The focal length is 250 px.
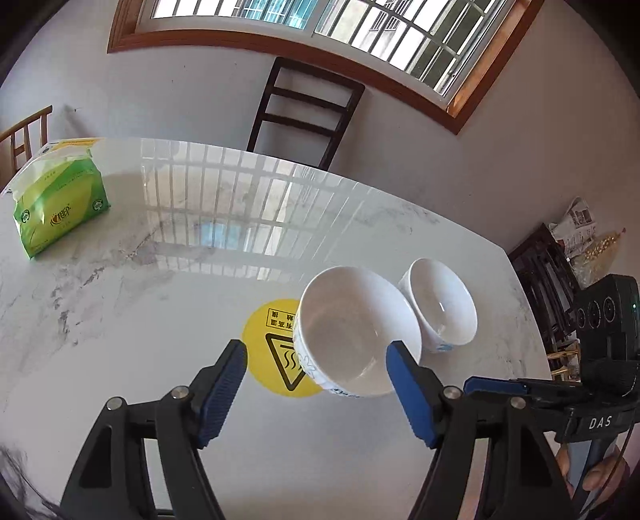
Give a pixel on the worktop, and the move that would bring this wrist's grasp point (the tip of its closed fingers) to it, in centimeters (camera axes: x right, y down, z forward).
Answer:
(159,320), offset (-14.0, 0.4, 5.7)

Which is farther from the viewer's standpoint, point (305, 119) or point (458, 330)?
point (305, 119)

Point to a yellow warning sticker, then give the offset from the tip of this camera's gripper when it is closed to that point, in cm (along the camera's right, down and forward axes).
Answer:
(276, 348), offset (-3.5, 3.1, 8.7)

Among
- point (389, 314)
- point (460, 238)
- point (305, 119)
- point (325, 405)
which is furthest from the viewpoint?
point (305, 119)

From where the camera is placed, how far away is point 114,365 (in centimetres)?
14.7

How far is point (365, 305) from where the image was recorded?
237mm

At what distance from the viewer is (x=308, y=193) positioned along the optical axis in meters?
0.37

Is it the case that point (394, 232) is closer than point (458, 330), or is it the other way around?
point (458, 330)

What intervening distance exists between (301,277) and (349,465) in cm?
20.3

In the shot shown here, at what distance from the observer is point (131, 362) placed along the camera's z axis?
156 millimetres

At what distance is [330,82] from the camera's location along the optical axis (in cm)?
68.8

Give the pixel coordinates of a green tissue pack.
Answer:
[60,204]

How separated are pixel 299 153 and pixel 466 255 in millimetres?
773

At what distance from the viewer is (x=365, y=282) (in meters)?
0.23

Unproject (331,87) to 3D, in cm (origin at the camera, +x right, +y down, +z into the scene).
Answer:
(6.0, -69.6, 70.8)

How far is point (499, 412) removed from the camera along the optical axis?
61 mm

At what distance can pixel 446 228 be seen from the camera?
1.640ft

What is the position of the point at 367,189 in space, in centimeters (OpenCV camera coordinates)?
(10.1, -17.1, 45.1)

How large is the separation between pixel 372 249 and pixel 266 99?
2.378 ft

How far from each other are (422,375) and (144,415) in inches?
4.10
